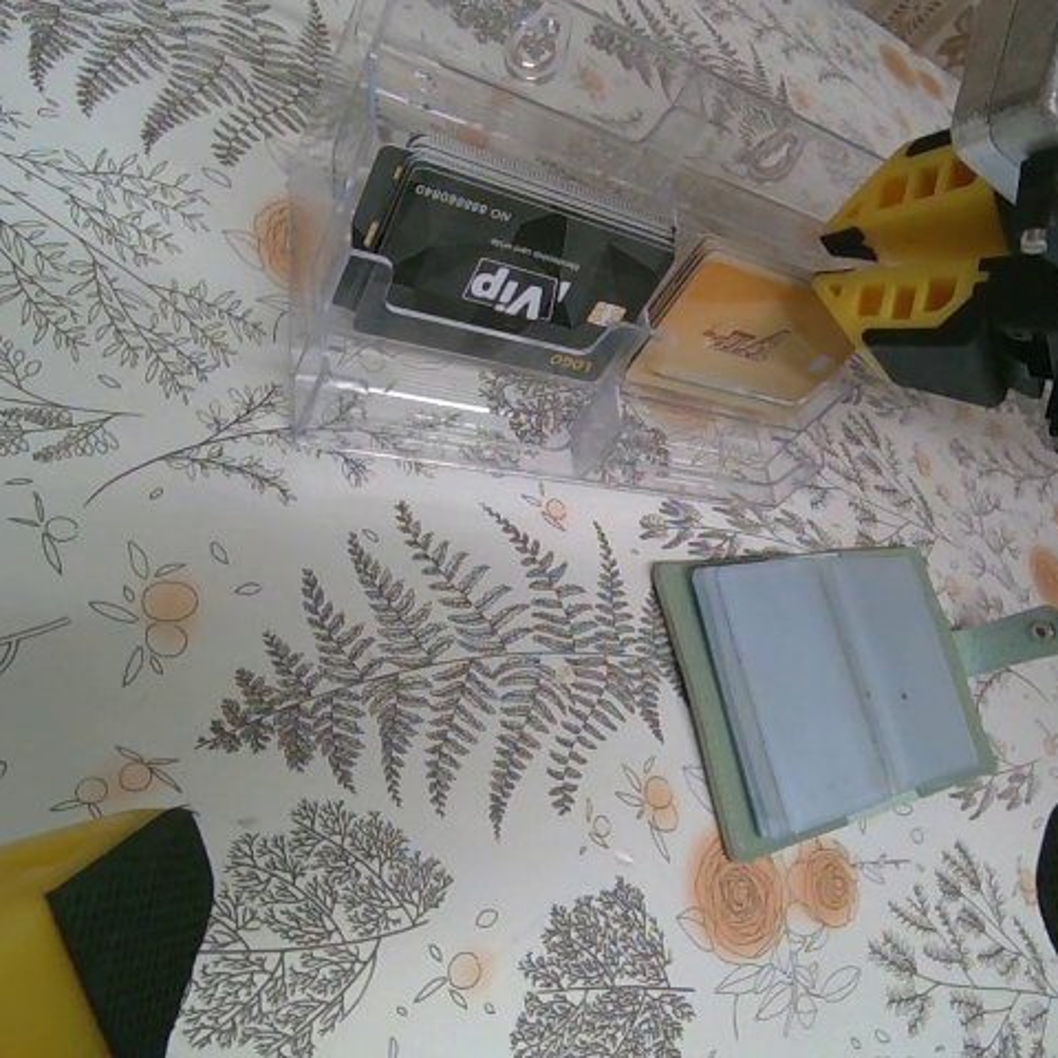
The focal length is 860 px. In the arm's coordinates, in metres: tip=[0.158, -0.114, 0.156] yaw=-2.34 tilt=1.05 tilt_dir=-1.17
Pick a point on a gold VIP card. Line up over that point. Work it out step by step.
Gold VIP card: at (746, 342)
Where the gripper would land: (270, 913)
Gap right in the image ~ 0.118 m
Gap up in the image ~ 0.183 m
Image right, in the arm's axes = (cos(yaw), sin(yaw)) = (cos(-2.34), sin(-2.34)) = (-0.696, -0.718)
Image up, in the arm's axes = (-sin(yaw), cos(yaw)) = (0.718, -0.696)
Move = gap right * image right + gap up * image up = 0.118 * (-0.696, -0.718) + 0.183 * (0.718, -0.696) = (0.049, -0.212) m
New position = tip + move = (0.158, -0.114) + (0.049, -0.212) = (0.207, -0.326) m
Distance to move = sqrt(0.049**2 + (-0.212)**2) = 0.218 m
Already lined up (within 0.02 m)? 0.218 >= 0.02, so no
